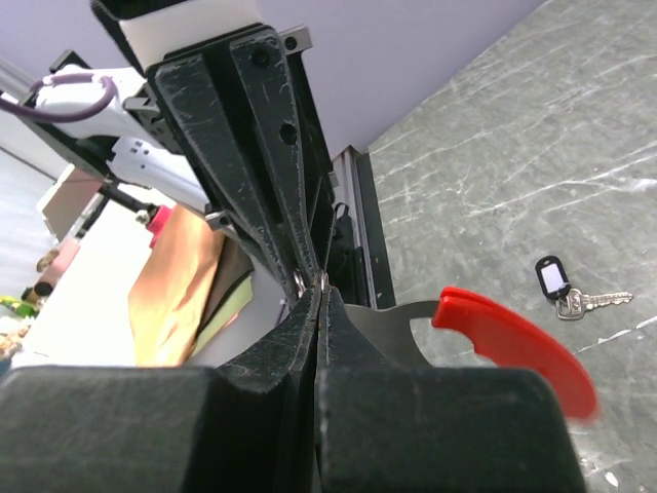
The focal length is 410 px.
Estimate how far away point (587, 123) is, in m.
0.416
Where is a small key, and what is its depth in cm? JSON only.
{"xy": [571, 307], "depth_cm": 32.5}
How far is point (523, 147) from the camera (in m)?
0.464
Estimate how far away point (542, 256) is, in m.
0.372
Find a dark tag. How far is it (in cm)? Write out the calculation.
Location: (555, 285)
Edge pixels: (540, 282), (564, 272)
Span in pixels = √((564 − 540)² + (282 − 272)²) = 26 px
True span ≈ 2.1 cm
Distance = focal length × true span ÷ span in pixels = 410 × 2.1 ÷ 26 = 33.1 cm
